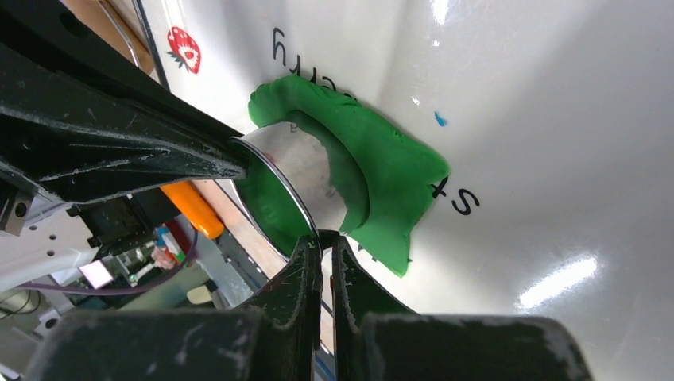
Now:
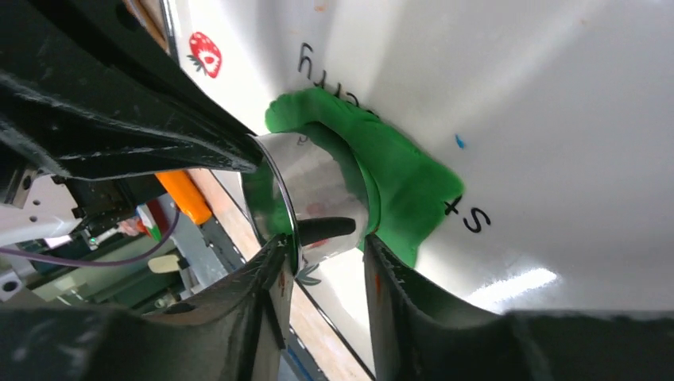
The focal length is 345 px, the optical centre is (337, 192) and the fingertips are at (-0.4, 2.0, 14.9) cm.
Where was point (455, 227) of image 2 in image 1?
[444, 210]
